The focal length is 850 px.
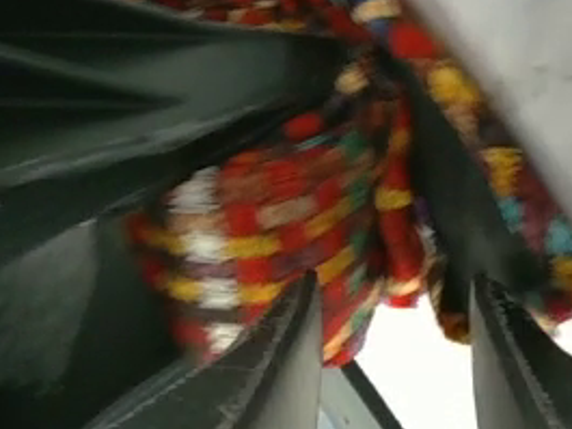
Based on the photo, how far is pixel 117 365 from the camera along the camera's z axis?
175mm

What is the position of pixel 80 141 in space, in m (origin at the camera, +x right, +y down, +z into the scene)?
(-0.033, -0.012, 0.145)

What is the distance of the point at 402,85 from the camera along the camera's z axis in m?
0.150

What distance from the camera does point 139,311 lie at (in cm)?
18.3

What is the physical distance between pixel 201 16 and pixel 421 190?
0.062 m

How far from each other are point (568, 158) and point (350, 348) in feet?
0.247

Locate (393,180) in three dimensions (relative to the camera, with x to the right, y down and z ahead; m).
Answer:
(0.021, -0.007, 0.159)

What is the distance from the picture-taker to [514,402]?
0.097m

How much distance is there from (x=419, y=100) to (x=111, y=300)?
0.267 ft

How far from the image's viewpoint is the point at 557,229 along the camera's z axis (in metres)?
0.122

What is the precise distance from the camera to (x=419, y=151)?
6.11 inches

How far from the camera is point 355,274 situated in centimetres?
16.3

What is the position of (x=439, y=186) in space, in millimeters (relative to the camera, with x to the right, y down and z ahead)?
(28, -5, 154)

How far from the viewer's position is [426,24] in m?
0.136

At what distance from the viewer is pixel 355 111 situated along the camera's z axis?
0.501ft

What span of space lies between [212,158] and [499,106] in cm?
5.0
